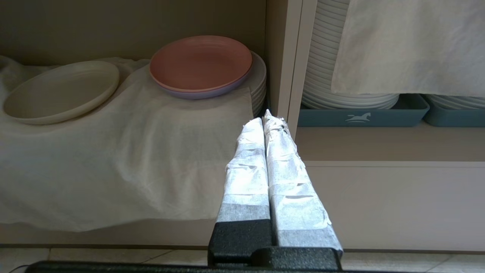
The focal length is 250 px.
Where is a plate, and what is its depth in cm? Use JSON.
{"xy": [201, 63], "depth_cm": 49.5}
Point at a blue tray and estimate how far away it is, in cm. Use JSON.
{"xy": [404, 115], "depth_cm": 46.5}
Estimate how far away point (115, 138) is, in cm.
38.9
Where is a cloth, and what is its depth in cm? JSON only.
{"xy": [120, 166], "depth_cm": 39.2}
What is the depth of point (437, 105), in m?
0.47
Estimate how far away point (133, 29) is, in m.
0.59
